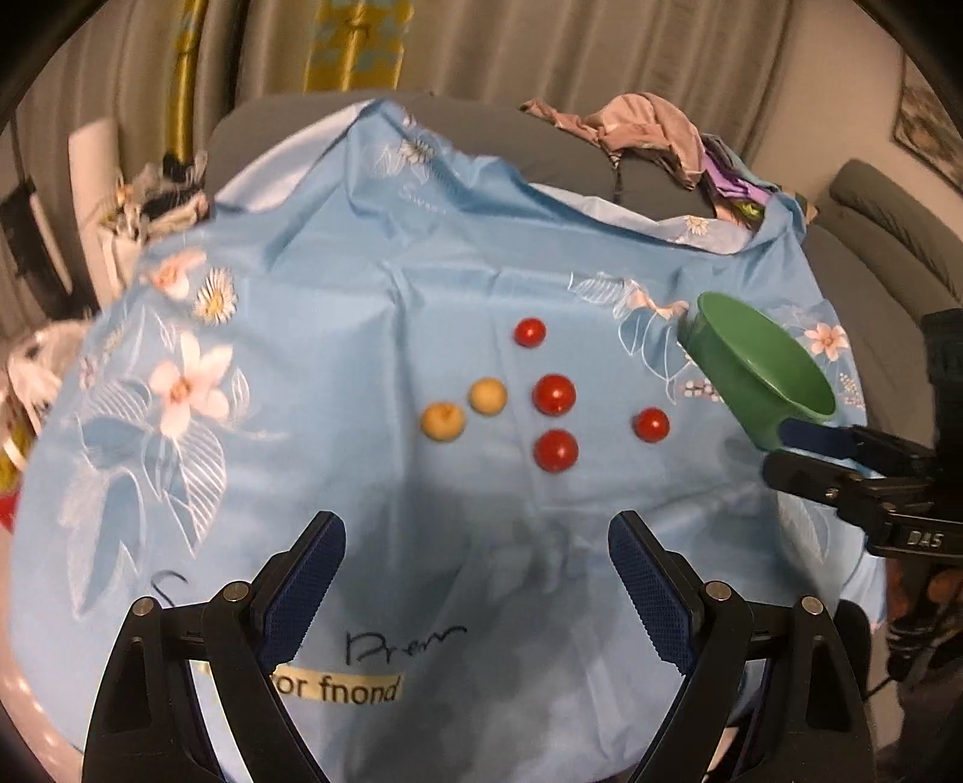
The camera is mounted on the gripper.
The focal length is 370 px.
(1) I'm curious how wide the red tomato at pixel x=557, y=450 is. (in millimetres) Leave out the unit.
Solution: 29
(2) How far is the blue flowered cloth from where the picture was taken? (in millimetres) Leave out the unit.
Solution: 294
